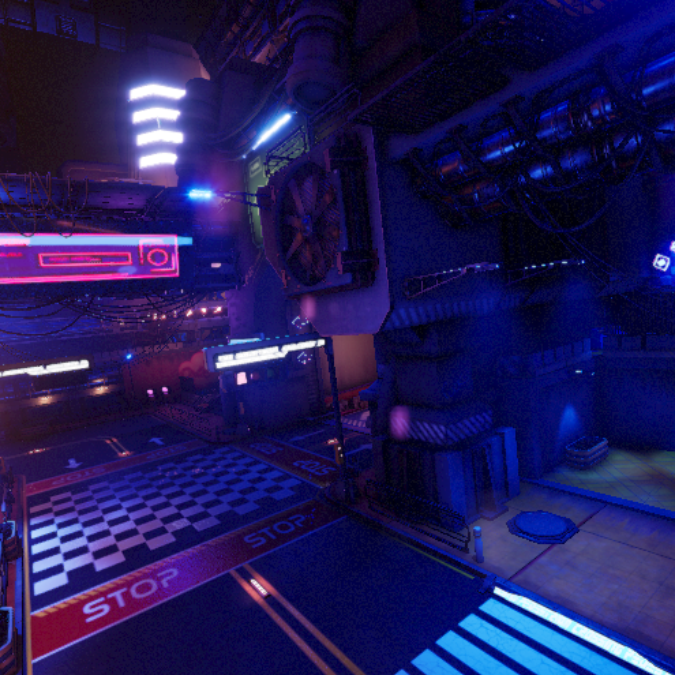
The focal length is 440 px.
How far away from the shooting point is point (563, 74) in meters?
8.85

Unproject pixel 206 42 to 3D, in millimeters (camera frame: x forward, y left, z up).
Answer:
(61267, 17555, 39491)

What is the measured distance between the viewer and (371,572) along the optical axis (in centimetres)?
1328

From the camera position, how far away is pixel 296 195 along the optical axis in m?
14.5

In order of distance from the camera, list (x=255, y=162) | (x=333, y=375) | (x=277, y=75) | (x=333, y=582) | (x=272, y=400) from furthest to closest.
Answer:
(x=272, y=400), (x=255, y=162), (x=277, y=75), (x=333, y=375), (x=333, y=582)

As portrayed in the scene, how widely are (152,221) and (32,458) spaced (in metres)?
20.5

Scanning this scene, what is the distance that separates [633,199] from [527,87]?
59.3 feet

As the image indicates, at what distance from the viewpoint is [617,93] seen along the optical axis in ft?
27.9

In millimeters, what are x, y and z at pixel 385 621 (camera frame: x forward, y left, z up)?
(11064, -1260, -7458)

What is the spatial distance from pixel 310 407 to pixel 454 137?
2628 cm

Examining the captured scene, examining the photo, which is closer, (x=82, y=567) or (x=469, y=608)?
(x=469, y=608)

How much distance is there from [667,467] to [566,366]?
554 centimetres

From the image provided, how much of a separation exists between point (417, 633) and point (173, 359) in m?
45.9

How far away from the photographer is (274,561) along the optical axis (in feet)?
47.9

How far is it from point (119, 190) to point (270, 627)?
2213 cm

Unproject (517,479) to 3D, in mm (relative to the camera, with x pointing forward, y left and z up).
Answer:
(16736, -7092, -5615)

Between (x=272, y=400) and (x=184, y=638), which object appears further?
(x=272, y=400)

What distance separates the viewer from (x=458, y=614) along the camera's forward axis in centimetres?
1096

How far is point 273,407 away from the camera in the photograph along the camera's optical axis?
3225 cm

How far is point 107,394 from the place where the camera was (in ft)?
157

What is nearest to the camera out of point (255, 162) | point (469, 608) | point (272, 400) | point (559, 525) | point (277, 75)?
point (469, 608)

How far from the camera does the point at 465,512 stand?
586 inches

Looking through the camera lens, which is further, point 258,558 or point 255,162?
point 255,162
